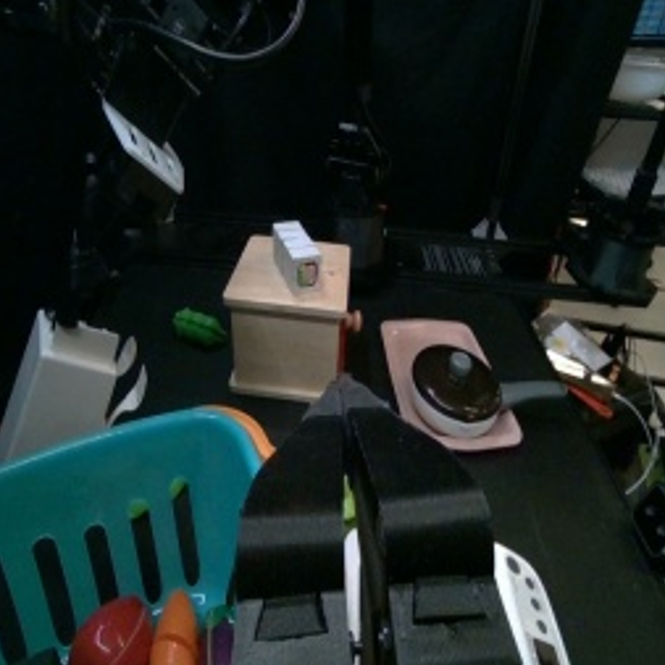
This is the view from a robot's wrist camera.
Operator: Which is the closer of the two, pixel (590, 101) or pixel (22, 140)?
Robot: pixel (22, 140)
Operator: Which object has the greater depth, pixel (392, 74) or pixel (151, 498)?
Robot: pixel (392, 74)
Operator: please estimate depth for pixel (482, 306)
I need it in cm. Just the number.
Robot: 72.0
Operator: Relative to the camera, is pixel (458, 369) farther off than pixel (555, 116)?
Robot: No.
